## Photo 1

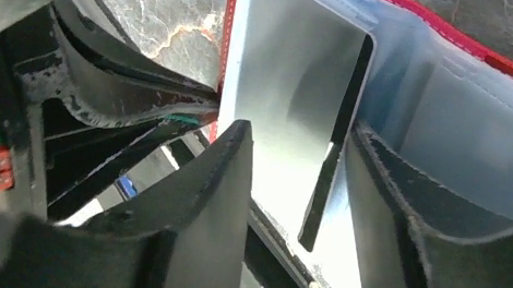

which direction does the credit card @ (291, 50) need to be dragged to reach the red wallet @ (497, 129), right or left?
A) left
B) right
B
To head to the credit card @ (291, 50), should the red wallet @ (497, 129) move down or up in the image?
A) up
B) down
A
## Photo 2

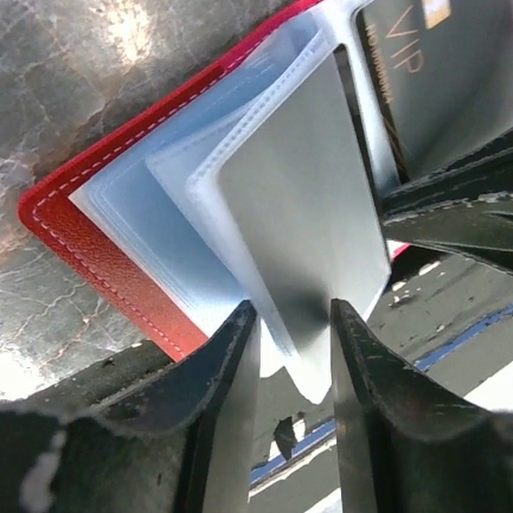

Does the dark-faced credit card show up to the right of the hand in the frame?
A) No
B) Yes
B
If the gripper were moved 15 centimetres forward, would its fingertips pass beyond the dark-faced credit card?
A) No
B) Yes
B
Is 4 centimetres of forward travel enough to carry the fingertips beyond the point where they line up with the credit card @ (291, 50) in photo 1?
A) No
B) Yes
B
